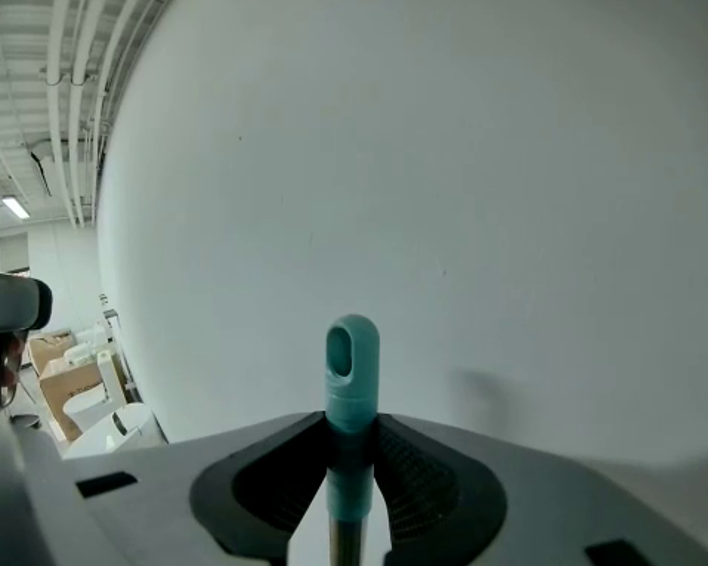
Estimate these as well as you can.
Input: Where in the image can you see the handle? Write 'not visible' for anything that's not in the picture.
Output: (352, 376)
Input: Could you estimate how far point (191, 244) is from the camera, in cm?
Output: 23.8 centimeters
Input: So which is further, point (226, 309) or point (197, 327)?
Output: Point (197, 327)
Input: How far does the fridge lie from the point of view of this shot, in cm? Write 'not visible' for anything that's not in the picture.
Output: not visible
